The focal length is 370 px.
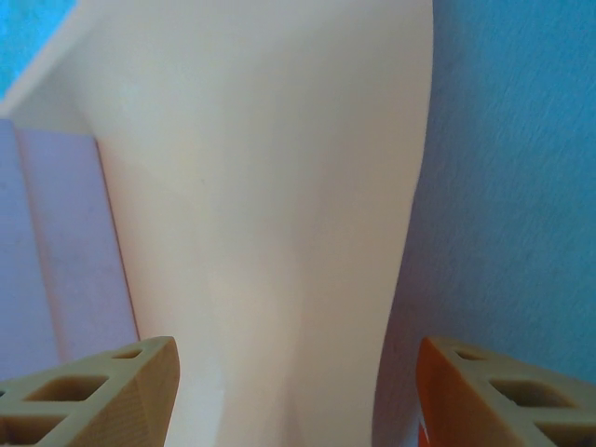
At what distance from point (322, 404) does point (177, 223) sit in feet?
0.326

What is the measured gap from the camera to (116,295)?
190mm

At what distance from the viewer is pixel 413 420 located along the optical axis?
0.377 ft

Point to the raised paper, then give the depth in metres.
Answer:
(270, 186), 0.138 metres

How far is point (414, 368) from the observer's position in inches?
4.47

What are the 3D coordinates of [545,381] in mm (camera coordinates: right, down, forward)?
(47, 30, 69)

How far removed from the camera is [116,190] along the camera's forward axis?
0.195m

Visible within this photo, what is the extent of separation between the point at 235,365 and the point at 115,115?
0.457 ft

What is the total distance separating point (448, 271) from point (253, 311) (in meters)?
0.078

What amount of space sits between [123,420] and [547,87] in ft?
0.389

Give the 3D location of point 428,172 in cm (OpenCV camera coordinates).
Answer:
(3.9, -1.4, 10.6)

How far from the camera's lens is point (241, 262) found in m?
0.150

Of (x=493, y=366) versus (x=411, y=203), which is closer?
(x=493, y=366)

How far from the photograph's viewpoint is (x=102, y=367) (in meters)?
0.074

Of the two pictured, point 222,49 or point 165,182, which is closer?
point 222,49

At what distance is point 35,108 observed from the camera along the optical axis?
239 mm

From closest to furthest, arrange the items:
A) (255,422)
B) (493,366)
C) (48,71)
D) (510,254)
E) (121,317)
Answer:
(493,366) < (510,254) < (255,422) < (121,317) < (48,71)

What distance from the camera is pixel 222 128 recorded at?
149 millimetres
